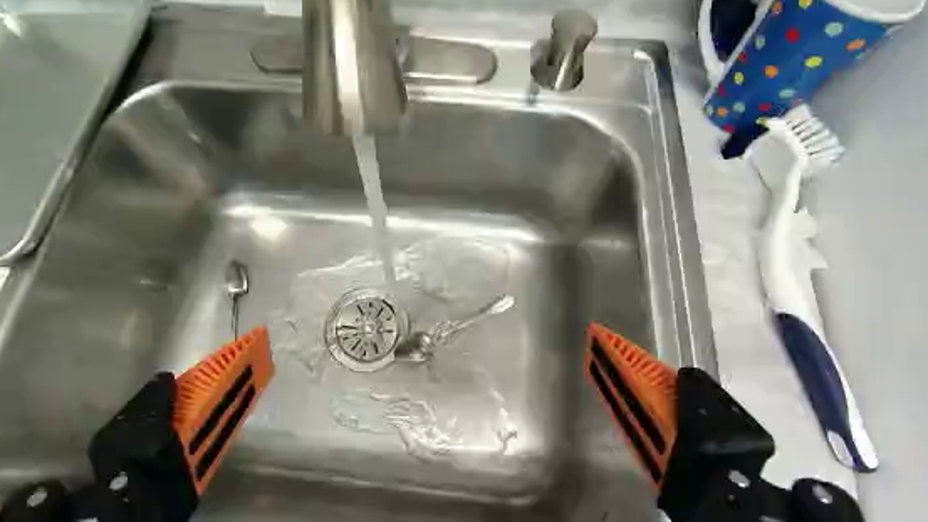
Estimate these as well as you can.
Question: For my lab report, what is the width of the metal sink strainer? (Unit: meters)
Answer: 0.101 m, roughly.

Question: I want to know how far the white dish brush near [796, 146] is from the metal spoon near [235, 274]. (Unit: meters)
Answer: Estimated: 0.627 m.

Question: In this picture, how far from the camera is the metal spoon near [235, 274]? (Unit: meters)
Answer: The depth is 0.557 m.

